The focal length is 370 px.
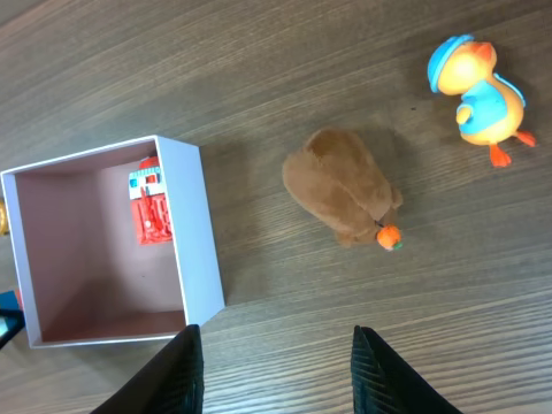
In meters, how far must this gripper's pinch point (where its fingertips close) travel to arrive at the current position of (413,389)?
0.039

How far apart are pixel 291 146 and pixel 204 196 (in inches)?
4.49

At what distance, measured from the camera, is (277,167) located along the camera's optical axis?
16.32 inches

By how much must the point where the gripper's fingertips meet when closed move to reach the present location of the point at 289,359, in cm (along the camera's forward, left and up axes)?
(32.5, -1.4, -13.7)

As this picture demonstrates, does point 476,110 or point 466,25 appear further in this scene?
point 466,25

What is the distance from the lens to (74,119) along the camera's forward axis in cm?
47.6

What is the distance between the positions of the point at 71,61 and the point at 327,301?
433 mm

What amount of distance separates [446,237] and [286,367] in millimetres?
225

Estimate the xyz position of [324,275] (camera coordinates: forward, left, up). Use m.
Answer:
(0.406, -0.053, -0.074)

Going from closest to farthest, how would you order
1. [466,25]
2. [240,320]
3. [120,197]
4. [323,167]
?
1. [323,167]
2. [466,25]
3. [240,320]
4. [120,197]

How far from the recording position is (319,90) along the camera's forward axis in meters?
0.400

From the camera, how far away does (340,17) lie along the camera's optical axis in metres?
0.392

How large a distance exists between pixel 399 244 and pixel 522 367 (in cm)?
17.8

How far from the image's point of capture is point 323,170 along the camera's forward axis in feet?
1.039

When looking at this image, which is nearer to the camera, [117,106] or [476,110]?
[476,110]

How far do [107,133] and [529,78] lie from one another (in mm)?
468

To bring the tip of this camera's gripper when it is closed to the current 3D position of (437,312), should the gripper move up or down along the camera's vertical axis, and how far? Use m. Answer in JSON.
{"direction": "down", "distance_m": 0.073}

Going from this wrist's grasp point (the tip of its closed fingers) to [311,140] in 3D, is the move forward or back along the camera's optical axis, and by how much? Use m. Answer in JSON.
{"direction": "forward", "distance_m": 0.243}

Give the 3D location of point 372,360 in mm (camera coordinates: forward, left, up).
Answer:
(75, -19, -31)

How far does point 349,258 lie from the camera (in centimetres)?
39.9

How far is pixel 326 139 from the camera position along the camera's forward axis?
0.331m

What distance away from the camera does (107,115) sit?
0.464 m

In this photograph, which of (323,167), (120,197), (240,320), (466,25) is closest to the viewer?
(323,167)

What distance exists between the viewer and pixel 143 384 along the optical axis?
2.52 inches

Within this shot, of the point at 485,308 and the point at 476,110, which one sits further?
the point at 485,308

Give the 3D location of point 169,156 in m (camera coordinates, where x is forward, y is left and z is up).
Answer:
(0.363, 0.103, 0.049)

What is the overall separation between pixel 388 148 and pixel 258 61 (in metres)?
0.173
